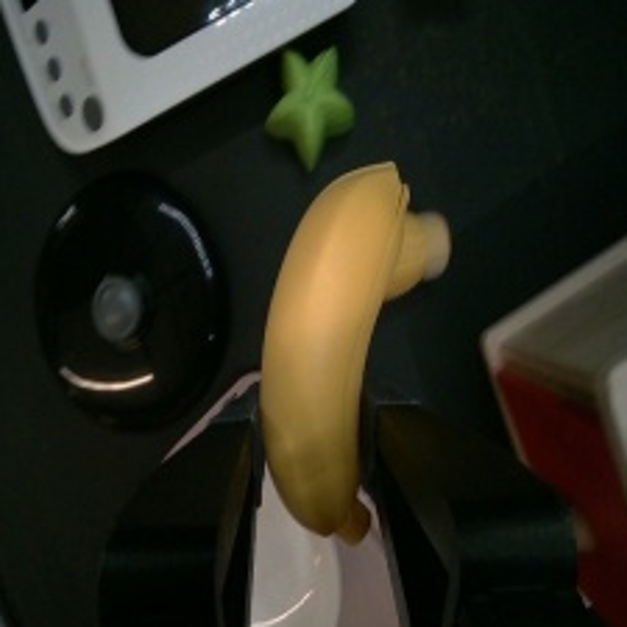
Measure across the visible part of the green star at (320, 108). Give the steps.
Actual size ≈ 4.0 cm
Endpoints: (280, 98), (353, 117)
Size in pixels = √((353 - 280)² + (117 - 98)²) = 75 px
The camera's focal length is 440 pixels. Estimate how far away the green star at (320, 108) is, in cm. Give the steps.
Depth = focal length × actual size / size in pixels = 440 × 4.0 / 75 = 23.5 cm
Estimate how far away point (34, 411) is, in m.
0.254
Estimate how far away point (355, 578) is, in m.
0.262
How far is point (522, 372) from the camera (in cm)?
23.4
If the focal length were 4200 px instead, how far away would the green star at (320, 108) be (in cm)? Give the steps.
Depth = focal length × actual size / size in pixels = 4200 × 4.0 / 75 = 224.0 cm
